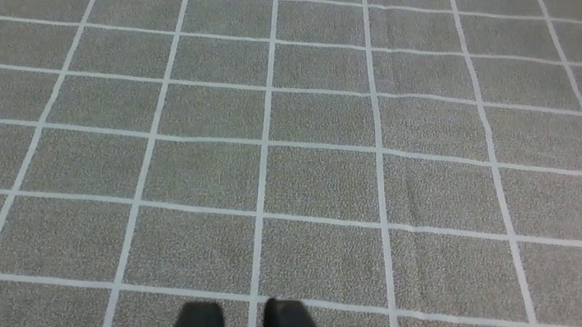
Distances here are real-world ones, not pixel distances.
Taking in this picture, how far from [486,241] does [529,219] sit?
0.023 meters

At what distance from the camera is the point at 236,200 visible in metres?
0.286

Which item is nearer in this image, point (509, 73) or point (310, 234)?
point (310, 234)

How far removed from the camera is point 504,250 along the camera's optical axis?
0.938ft

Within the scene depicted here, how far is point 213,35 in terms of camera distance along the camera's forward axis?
1.194ft

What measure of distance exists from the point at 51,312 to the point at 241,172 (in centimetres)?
9.5

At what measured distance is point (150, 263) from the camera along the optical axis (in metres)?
0.259

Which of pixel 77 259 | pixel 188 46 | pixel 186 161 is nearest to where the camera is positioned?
pixel 77 259

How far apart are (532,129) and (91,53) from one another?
0.663 ft

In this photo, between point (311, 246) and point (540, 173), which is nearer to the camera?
point (311, 246)

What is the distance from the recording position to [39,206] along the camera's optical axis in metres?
0.271

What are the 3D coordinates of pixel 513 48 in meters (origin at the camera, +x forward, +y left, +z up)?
(0.385, -0.110, 0.058)

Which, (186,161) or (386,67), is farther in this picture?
(386,67)

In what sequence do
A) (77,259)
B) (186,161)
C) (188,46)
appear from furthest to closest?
(188,46)
(186,161)
(77,259)

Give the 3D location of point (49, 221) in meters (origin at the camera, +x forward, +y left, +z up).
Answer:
(0.266, 0.088, -0.021)

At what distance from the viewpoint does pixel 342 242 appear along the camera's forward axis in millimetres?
278

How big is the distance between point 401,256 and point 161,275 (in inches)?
3.44

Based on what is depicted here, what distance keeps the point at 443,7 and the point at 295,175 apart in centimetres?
15.9

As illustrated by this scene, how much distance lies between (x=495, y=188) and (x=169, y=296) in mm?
141

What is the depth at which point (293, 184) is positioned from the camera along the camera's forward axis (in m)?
0.297

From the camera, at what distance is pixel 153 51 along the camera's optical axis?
349 mm

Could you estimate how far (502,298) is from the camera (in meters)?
0.269

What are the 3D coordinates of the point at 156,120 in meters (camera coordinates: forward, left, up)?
(0.315, 0.058, 0.018)
